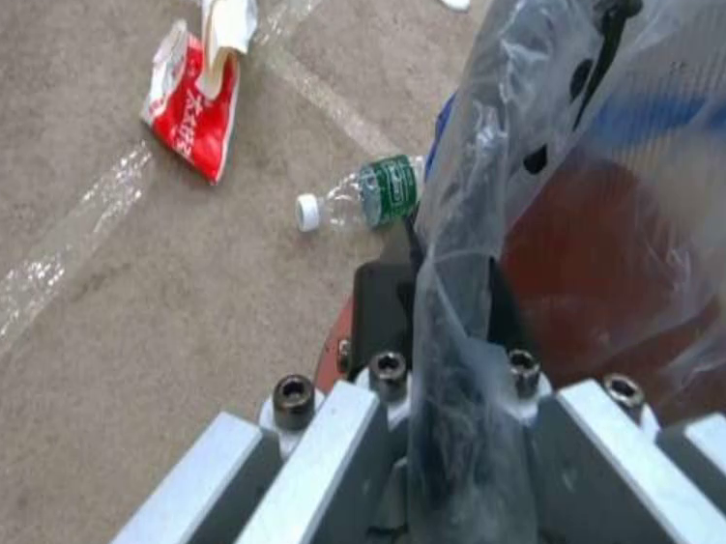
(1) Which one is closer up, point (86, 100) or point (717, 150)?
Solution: Point (717, 150)
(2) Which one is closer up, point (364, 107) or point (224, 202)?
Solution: Point (224, 202)
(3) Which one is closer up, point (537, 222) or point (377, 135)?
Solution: Point (537, 222)
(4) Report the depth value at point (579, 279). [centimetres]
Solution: 19.1 cm
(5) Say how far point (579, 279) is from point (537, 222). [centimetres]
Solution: 2.7 cm
